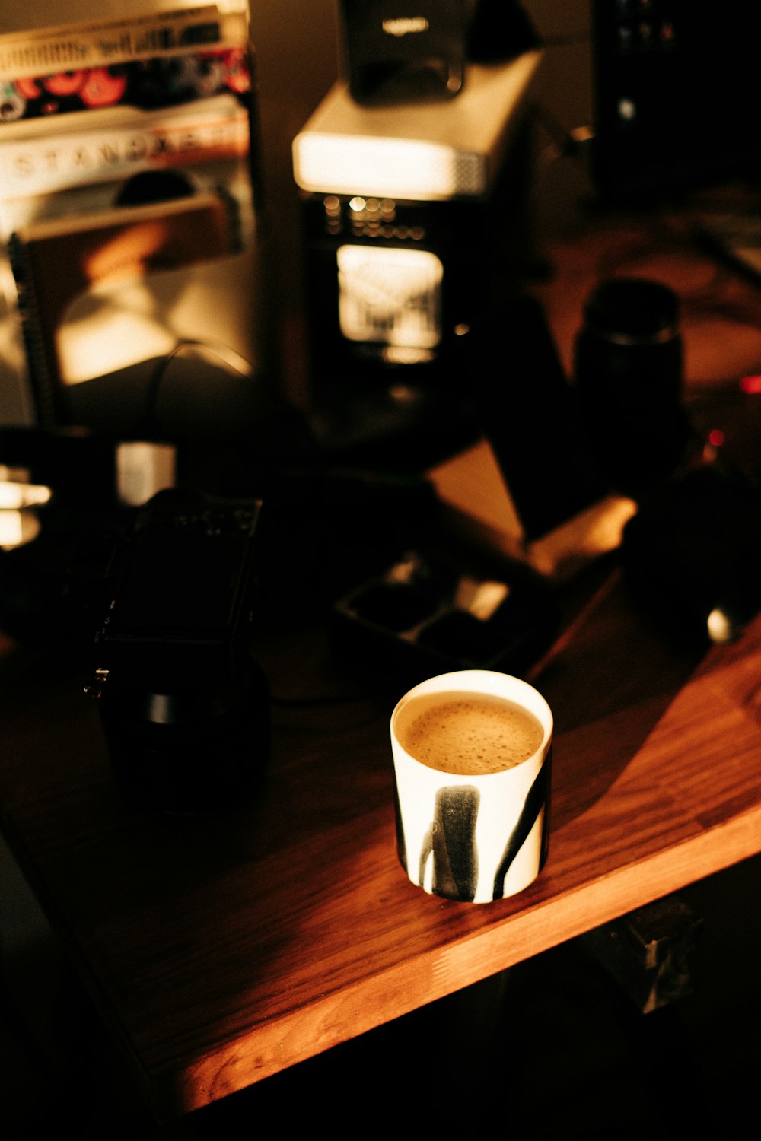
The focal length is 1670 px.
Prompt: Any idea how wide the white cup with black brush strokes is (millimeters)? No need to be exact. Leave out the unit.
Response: 73

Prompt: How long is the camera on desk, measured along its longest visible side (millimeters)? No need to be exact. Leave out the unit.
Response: 158

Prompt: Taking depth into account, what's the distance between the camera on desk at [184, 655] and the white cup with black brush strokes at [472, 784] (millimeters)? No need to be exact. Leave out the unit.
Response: 151

